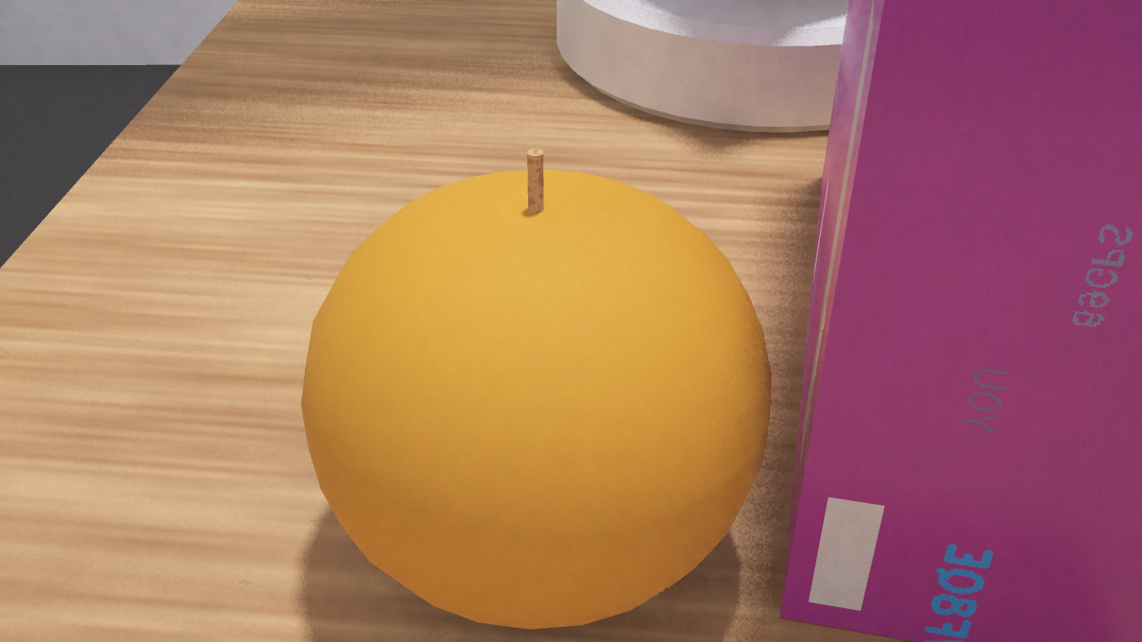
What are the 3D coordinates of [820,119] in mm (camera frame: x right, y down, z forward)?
(79, -64, 372)

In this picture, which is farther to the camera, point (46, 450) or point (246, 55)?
point (246, 55)

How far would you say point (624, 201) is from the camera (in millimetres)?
194

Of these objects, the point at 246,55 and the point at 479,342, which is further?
the point at 246,55

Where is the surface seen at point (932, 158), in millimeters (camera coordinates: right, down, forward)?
(49, -22, 158)

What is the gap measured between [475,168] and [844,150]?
16.7cm

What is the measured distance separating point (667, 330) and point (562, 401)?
20 millimetres

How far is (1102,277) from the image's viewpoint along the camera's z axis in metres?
0.163

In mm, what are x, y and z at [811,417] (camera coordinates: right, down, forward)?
(40, 16, 197)

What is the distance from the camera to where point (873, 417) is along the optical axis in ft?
0.607

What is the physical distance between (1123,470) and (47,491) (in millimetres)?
203

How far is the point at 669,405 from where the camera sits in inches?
6.90

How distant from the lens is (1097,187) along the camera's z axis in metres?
0.155

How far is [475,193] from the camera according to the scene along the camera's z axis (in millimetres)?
195

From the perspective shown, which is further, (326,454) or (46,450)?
(46,450)

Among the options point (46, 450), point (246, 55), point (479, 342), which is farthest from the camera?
point (246, 55)

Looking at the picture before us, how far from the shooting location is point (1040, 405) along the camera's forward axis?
177 mm

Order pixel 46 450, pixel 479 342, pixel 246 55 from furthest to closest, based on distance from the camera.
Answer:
pixel 246 55
pixel 46 450
pixel 479 342

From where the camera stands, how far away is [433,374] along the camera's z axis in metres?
0.173

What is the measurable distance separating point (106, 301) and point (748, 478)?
0.183 meters

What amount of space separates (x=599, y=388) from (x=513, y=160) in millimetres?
200

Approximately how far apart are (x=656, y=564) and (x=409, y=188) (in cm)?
19.0

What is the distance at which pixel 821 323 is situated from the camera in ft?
0.686
